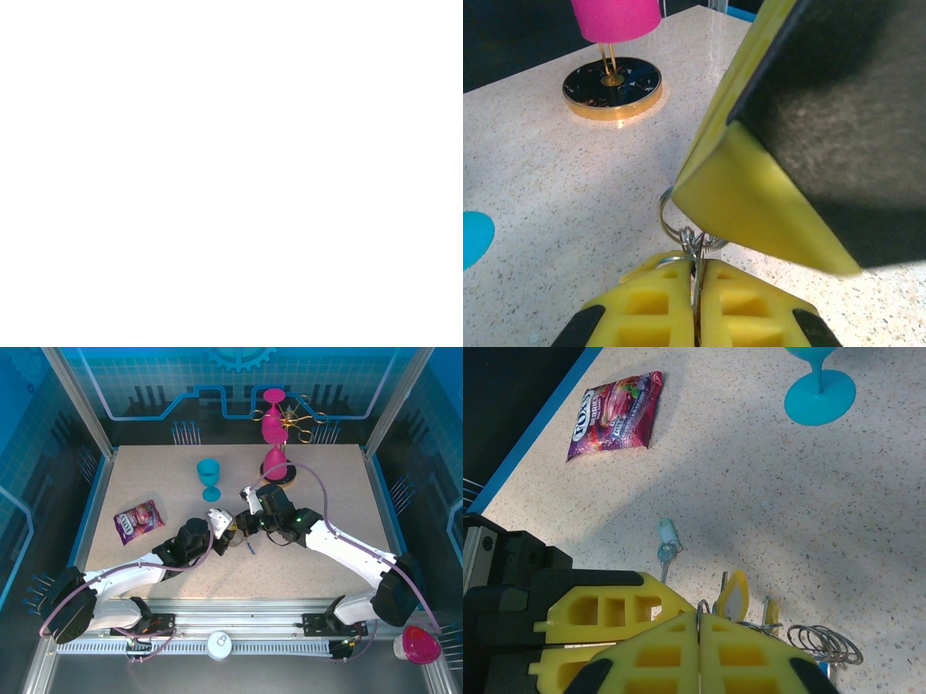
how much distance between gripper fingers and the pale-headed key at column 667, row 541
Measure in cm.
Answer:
24.6
